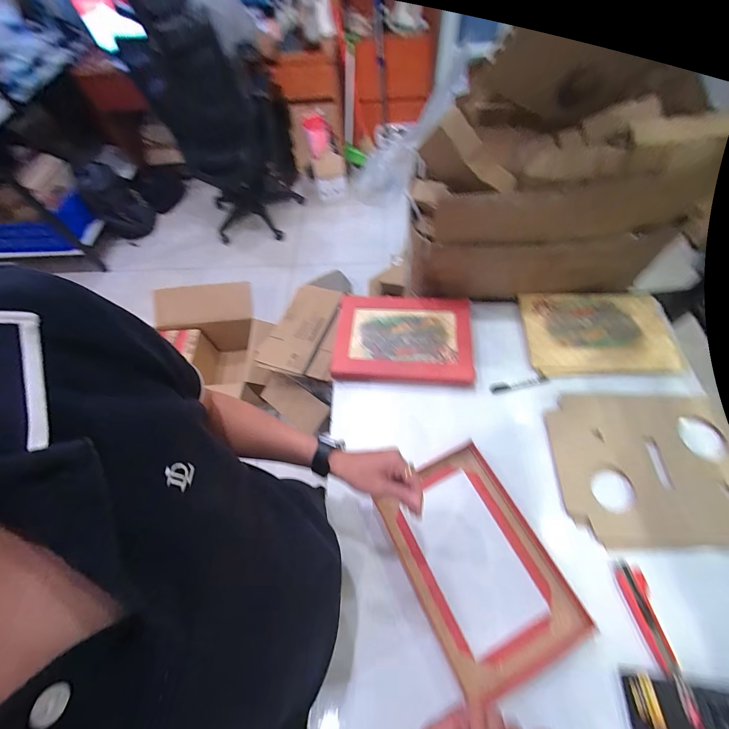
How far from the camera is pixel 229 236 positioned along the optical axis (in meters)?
2.019

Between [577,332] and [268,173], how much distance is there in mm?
1978

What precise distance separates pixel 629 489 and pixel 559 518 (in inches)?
5.43

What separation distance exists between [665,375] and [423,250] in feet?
1.919

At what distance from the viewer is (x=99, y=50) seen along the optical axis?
1668mm

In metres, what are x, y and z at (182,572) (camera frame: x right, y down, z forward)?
(-0.112, 0.128, 0.191)

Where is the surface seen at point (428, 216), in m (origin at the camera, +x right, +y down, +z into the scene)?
(0.148, -0.342, 0.720)

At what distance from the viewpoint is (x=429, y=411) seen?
2.312 ft

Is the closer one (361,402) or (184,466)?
(184,466)

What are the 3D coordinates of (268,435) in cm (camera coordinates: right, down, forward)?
(-14.0, 10.4, 45.4)

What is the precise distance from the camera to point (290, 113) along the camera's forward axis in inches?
65.73

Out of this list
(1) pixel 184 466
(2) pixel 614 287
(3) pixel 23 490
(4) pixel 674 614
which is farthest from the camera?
(2) pixel 614 287

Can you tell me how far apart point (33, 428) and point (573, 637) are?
69.2cm

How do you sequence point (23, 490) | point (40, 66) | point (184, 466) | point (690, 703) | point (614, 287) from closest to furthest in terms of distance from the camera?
point (23, 490) → point (184, 466) → point (690, 703) → point (614, 287) → point (40, 66)

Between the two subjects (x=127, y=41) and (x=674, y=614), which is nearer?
(x=674, y=614)

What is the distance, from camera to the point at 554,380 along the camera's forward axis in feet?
2.230

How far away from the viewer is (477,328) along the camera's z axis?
75.5 cm

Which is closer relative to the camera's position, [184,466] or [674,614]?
[184,466]

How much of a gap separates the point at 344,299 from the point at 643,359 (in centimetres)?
70.2

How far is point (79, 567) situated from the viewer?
154mm

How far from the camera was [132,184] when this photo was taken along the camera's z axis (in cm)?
197.0

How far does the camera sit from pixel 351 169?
2.065 m

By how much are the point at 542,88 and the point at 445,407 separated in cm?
75.2
